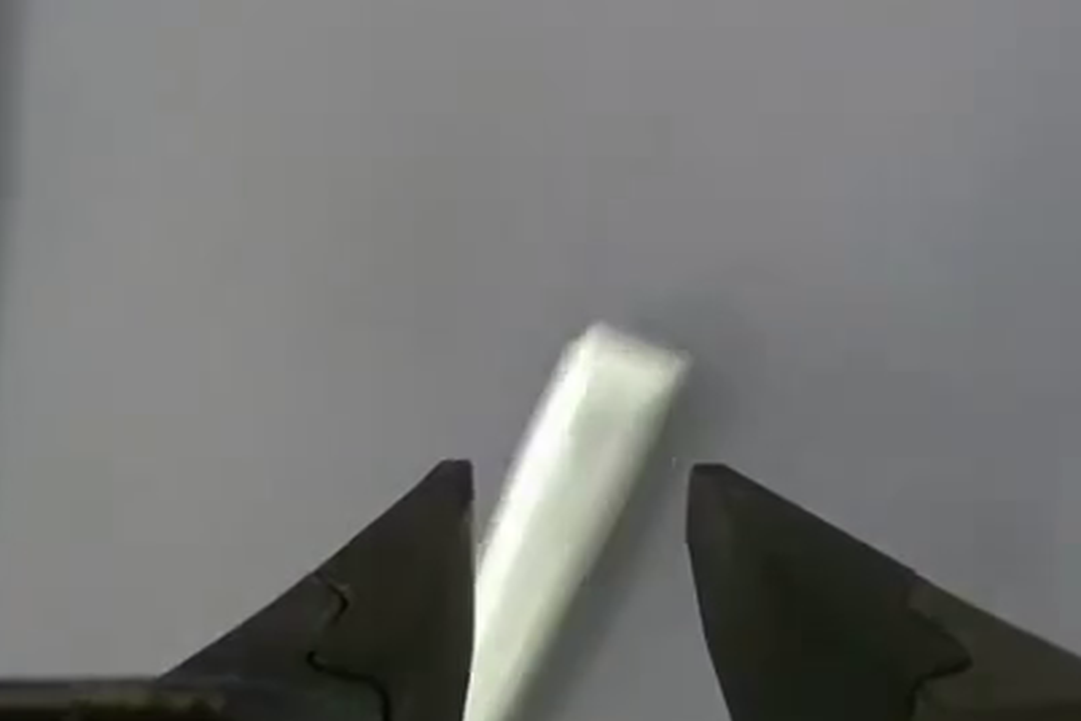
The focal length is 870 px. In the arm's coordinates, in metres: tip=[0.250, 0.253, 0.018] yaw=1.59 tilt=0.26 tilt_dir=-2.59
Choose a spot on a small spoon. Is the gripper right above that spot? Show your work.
Small spoon: pixel (555, 501)
Going straight down, the gripper lands at: (593, 463)
Error right in the image ≈ -0.005 m
Error up in the image ≈ -0.006 m
Image right, in the arm's axes = (cos(yaw), sin(yaw)) = (cos(1.59), sin(1.59)) = (-0.019, 1.000)
Image up, in the arm's axes = (-sin(yaw), cos(yaw)) = (-1.000, -0.019)
Move = error right * image right + error up * image up = -0.005 * (-0.019, 1.000) + (-0.006) * (-1.000, -0.019) = (0.006, -0.005) m
New position = tip + move = (0.250, 0.253) + (0.006, -0.005) = (0.256, 0.248) m
Distance to move = sqrt(0.006^2 + (-0.005)^2) = 0.008 m
Lined up (within 0.02 m)? 0.008 < 0.02, so yes
